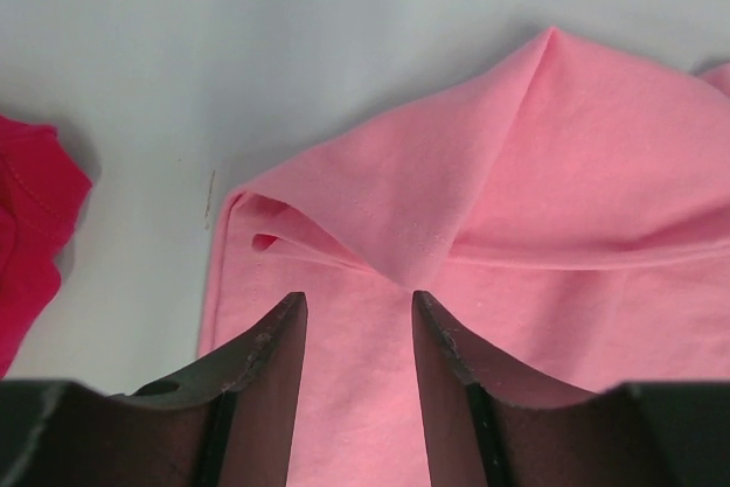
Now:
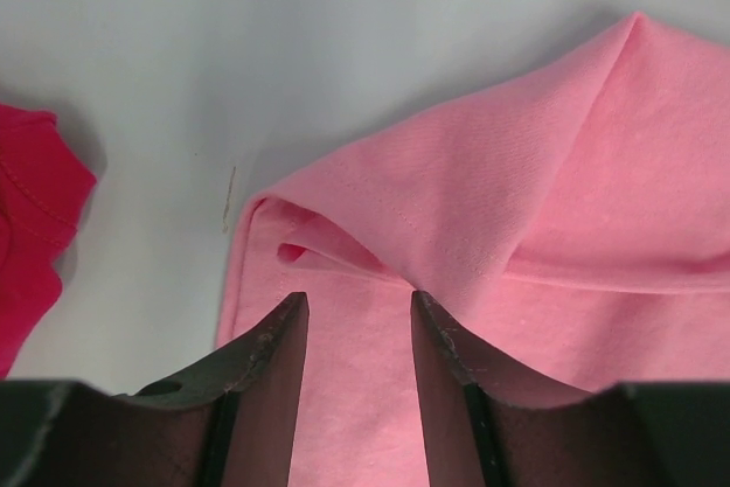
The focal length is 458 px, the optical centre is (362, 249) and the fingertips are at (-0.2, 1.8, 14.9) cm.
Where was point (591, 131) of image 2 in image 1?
[524, 129]
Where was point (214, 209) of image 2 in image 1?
[197, 209]
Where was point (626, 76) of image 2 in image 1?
[549, 80]
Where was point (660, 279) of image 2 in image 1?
[596, 257]
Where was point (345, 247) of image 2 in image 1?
[311, 235]
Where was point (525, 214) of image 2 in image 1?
[465, 200]
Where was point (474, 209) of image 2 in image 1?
[421, 197]
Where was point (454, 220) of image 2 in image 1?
[405, 207]
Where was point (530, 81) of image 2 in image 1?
[467, 87]
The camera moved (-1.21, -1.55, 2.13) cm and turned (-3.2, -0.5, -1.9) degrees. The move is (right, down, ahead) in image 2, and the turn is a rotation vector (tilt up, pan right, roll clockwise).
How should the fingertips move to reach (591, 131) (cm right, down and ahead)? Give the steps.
In image 1: (524, 129)
Lens distortion: small
Without the rotation = (524, 129) rotated by (3.2, 0.5, 1.9) degrees = (536, 106)
Shift in x = 536 − 591 = -55 px
Pixels from centre = 536 − 362 = 174 px
Depth = (focal length × move right − pixels from centre × move ahead) / shift = (458 × (-1.21) − 174 × 2.13) / (-55) = (-554.18 − 370.62) / (-55) = -924.8 / (-55) = 16.8 cm
Right of the camera = (x − centre x) × depth / focal length = (591 − 362) × 16.8 / 458 = 8.4 cm
Down from the camera = (y − centre y) × depth / focal length = (131 − 249) × 16.8 / 458 = -4.3 cm
Offset = (right, down, depth) − fingertips = (8.4, -4.3, 16.8) − (-0.2, 1.8, 14.9) = (8.6, -6.1, 1.9) cm
Between the fingers? no
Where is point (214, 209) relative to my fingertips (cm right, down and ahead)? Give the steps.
In image 1: (197, 209)
Lens distortion: small
Without the rotation = (197, 209) rotated by (3.2, 0.5, 1.9) degrees = (202, 178)
Shift in y = 178 − 209 = -31 px
Pixels from centre = 178 − 249 = -71 px
Depth = (focal length × move down − pixels from centre × move ahead) / shift = (458 × (-1.55) − (-71) × 2.13) / (-31) = (-709.9 − (-151.23)) / (-31) = -558.67 / (-31) = 18.0 cm
Right of the camera = (x − centre x) × depth / focal length = (214 − 362) × 18.0 / 458 = -5.8 cm
Down from the camera = (y − centre y) × depth / focal length = (209 − 249) × 18.0 / 458 = -1.6 cm
Offset = (right, down, depth) − fingertips = (-5.8, -1.6, 18.0) − (-0.2, 1.8, 14.9) = (-5.6, -3.4, 3.1) cm
Between the fingers? no
